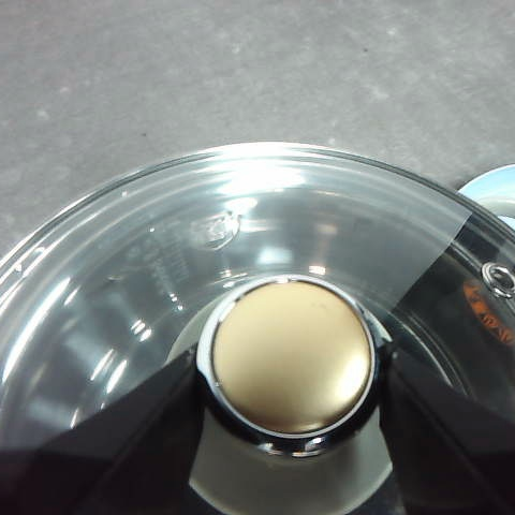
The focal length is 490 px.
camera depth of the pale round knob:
0.110 metres
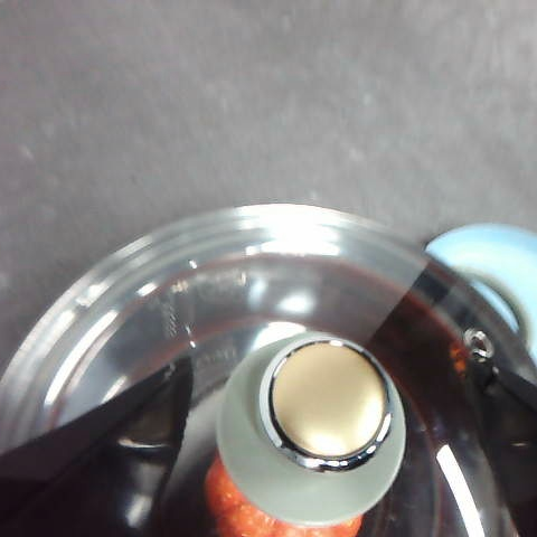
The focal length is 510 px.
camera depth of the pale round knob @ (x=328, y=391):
0.171 metres
